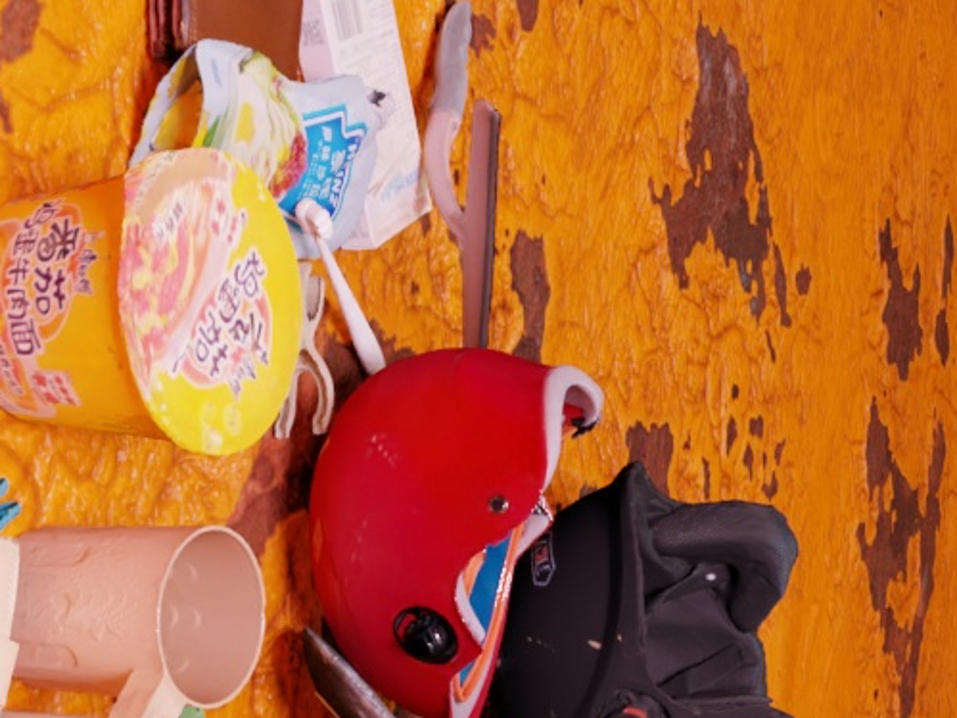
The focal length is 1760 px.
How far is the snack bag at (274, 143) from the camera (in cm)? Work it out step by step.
Edge pixels: (148, 105), (371, 180)
True size ≈ 12.9 cm
Apparent size = √((371 - 148)² + (180 - 105)²) = 235 px
Distance from the camera = focal length · true size / apparent size = 1760 · 12.9 / 235 = 96.6 cm
